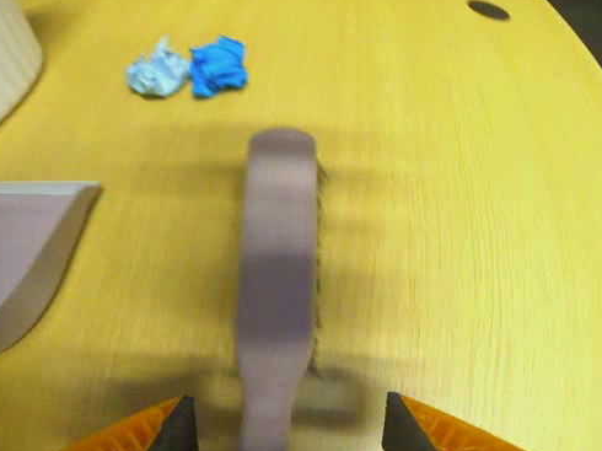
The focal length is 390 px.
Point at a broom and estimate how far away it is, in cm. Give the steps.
Location: (274, 299)
Edges: (237, 373), (307, 376)
Apparent size = √((307 - 237)² + (376 - 373)²) = 70 px
Physical size ≈ 3.0 cm
Depth = focal length × physical size / apparent size = 390 × 3.0 / 70 = 16.7 cm
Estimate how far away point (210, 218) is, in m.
0.224
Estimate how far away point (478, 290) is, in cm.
20.1
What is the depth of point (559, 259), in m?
0.206
